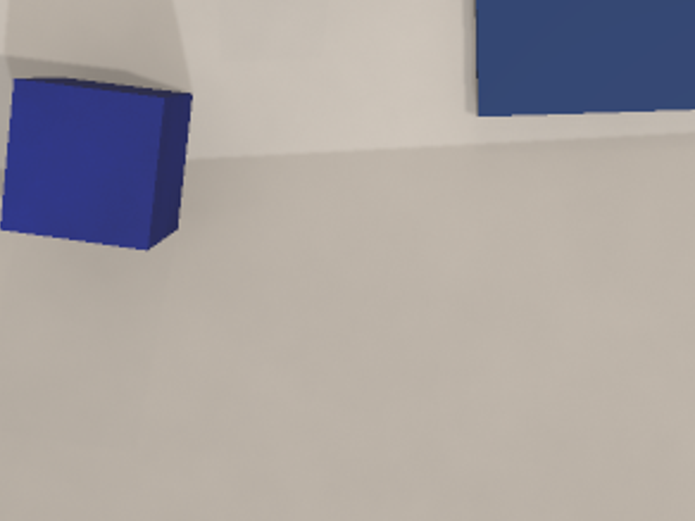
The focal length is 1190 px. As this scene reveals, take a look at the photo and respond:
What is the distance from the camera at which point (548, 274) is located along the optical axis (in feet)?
1.286

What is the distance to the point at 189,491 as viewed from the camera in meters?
0.411

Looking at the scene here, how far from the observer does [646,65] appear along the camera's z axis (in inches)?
14.61

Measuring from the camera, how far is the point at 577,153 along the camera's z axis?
385 mm

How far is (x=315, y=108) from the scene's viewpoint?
0.387m

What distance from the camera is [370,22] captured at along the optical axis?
1.253 ft

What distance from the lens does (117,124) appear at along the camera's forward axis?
0.346 metres

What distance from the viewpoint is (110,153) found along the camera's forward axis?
347 mm
